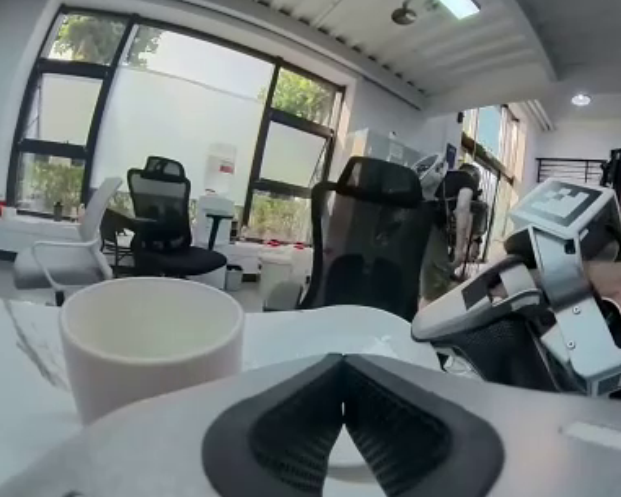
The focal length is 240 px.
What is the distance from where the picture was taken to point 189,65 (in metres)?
2.14

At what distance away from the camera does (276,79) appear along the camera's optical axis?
251.1 centimetres

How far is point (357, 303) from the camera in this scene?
3.110 feet

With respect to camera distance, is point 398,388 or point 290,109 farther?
point 290,109

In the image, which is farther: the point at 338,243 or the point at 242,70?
the point at 242,70

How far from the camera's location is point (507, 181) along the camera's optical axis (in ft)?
14.88

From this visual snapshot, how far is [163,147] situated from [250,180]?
96.6 cm

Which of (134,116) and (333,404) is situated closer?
(333,404)

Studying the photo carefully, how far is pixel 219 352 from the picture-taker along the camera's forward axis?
0.09 meters

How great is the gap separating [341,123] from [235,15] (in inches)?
67.36

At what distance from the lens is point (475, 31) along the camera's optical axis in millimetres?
1544

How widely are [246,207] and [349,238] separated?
6.523 feet

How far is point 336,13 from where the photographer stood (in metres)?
1.88

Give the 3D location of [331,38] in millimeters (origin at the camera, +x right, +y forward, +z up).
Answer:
(186, 2266, 2401)

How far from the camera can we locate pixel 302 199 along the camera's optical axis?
9.792 ft

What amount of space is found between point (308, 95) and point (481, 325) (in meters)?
3.27

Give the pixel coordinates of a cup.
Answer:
(152,338)

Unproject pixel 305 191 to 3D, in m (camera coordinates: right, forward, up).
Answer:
(-0.066, 2.974, 0.700)
